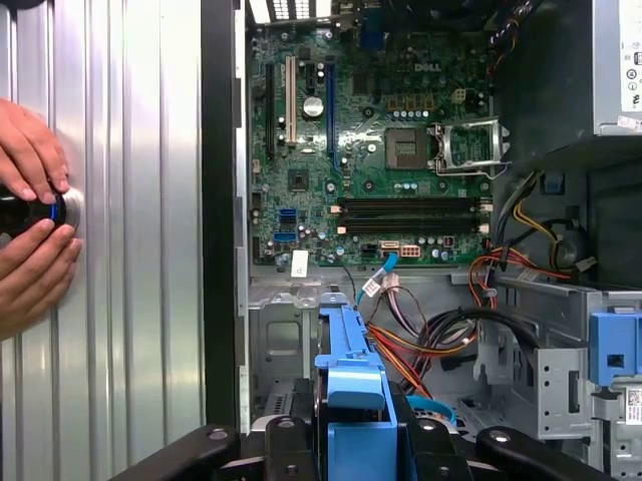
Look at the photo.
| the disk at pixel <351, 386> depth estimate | 12.1 cm |
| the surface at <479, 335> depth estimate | 36.3 cm |
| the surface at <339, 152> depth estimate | 40.3 cm |
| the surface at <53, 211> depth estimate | 39.0 cm |
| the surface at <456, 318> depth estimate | 36.8 cm |
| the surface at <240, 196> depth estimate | 25.2 cm |
